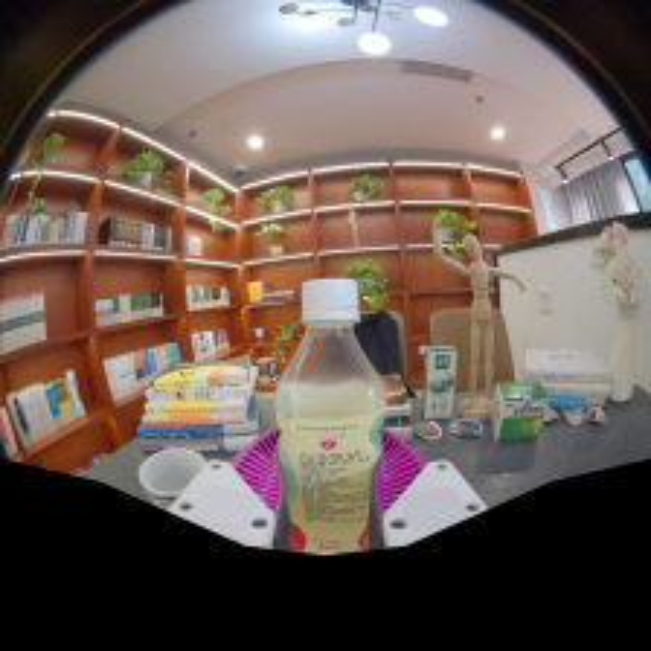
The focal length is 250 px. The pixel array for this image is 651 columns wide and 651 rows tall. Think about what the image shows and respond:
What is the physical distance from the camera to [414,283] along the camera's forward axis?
7.732 feet

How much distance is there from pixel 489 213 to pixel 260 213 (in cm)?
248.5

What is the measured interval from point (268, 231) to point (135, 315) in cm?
151.2

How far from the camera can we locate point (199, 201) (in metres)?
1.99

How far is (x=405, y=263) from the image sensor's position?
87.89 inches

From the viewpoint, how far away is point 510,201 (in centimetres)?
203.6

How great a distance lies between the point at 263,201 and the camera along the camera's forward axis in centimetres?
232.9

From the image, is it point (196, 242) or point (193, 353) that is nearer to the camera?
point (193, 353)

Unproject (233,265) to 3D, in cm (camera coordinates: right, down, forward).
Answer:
(-92.0, -57.5, 235.0)

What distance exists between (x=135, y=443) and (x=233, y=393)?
246mm

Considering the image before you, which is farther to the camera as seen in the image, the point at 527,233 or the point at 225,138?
the point at 527,233

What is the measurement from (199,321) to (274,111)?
1.90m

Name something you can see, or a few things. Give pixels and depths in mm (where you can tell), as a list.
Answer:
- clear plastic bottle (329, 408)
- green-and-white carton (440, 382): 402 mm
- grey table (582, 460)

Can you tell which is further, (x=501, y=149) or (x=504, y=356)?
(x=501, y=149)

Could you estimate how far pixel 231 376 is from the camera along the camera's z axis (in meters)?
0.44

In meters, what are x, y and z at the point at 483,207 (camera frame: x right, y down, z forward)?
(1.608, -1.193, 2.026)

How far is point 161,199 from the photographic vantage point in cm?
129.7

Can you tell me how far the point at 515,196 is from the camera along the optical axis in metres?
2.00
